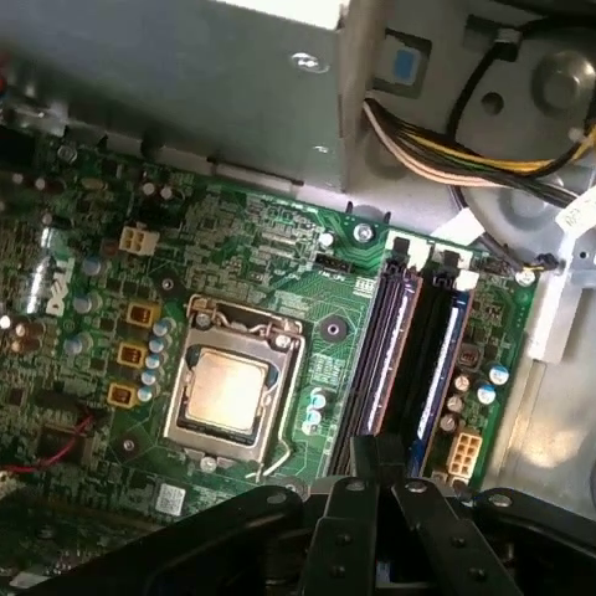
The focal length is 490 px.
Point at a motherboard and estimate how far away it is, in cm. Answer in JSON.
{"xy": [206, 332], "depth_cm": 21.0}
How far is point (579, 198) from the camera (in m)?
0.183
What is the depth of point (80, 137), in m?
0.215
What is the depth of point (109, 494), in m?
0.221
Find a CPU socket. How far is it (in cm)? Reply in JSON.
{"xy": [242, 350], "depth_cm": 21.0}
